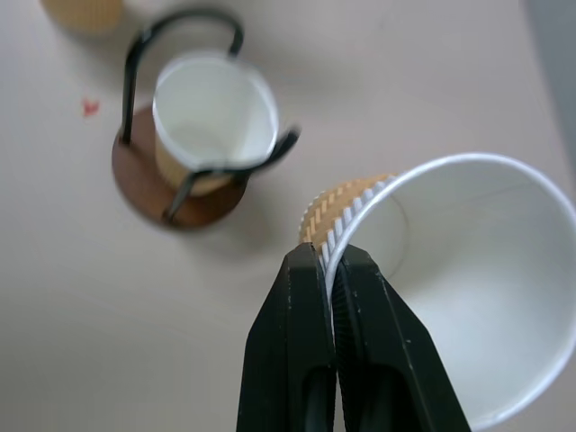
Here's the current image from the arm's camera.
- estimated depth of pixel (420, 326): 6.5 cm
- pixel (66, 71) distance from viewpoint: 25.6 cm
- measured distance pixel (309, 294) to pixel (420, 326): 2.1 cm
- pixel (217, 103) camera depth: 24.2 cm
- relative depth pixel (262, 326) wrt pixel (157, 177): -20.0 cm
